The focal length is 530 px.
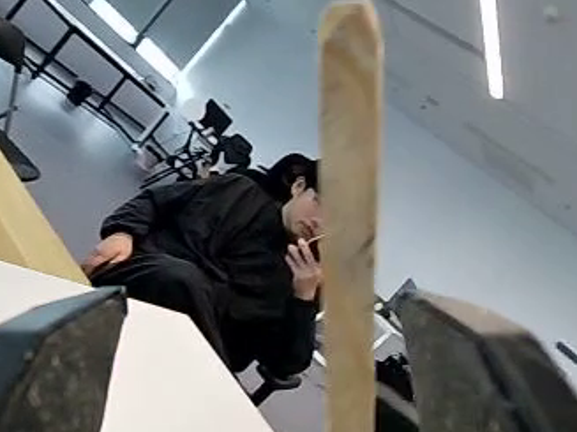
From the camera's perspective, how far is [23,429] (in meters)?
0.06

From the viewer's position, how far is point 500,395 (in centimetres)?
6.3

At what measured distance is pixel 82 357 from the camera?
0.08 m

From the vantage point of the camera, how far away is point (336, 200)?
0.10 m

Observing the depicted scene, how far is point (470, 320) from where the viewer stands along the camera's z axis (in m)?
0.08

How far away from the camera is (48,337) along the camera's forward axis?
0.07 meters

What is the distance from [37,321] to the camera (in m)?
0.07
